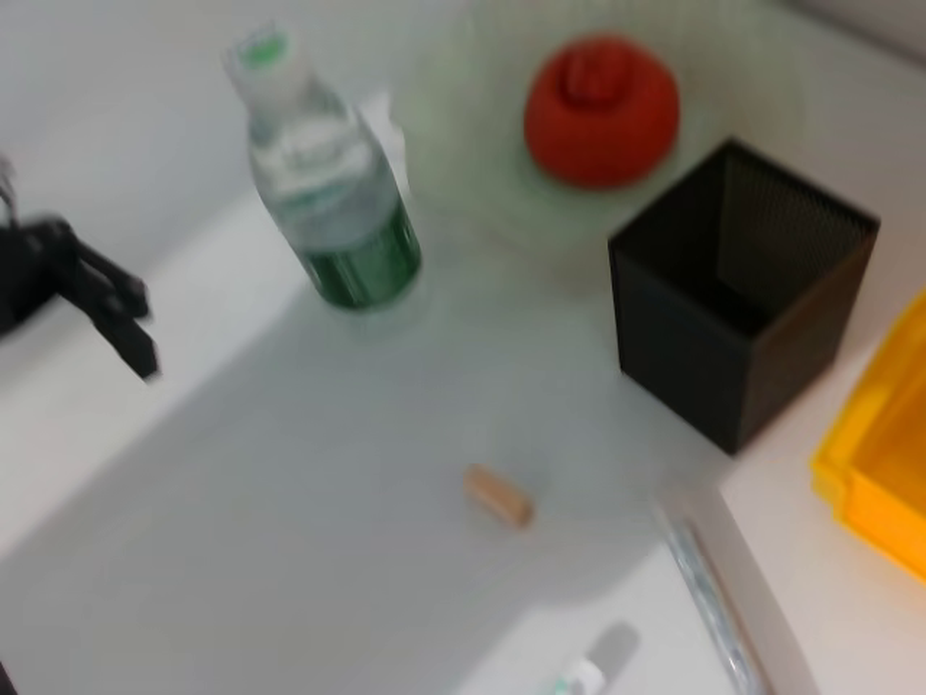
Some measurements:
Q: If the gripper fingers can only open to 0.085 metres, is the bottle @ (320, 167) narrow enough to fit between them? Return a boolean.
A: true
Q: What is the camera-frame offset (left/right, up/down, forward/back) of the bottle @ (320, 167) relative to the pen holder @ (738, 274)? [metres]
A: left: 0.191 metres / up: 0.043 metres / back: 0.040 metres
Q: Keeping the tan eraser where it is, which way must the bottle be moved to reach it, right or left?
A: right
